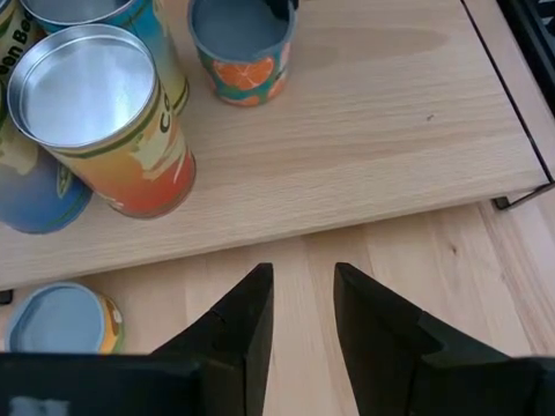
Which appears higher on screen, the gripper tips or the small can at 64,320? The gripper tips are higher in the picture.
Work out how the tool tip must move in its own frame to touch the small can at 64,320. Move the gripper 6 inches to the left, 4 inches down and 4 inches forward.
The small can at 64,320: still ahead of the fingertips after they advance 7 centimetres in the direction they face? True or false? True
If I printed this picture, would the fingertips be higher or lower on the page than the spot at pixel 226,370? The fingertips are higher in the picture.
